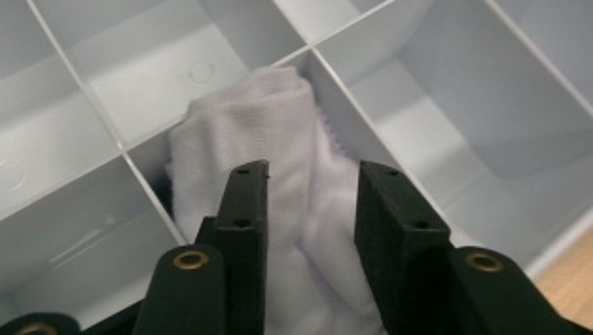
A string stretched from the spot at (167, 313) to the white folded cloth at (251, 125) would measure 4 in.
Comparing how far the white folded cloth at (251, 125) and the spot at (510, 279) are from the camera, the farther is the white folded cloth at (251, 125).
The spot at (268, 116) and the spot at (264, 53) sit about 4 in from each other.
Looking through the camera, the spot at (268, 116) is about 6 in away.
The camera sees the spot at (264, 53) at a depth of 9 in.
Relative to the camera, the spot at (17, 86) sits at a depth of 10 in.
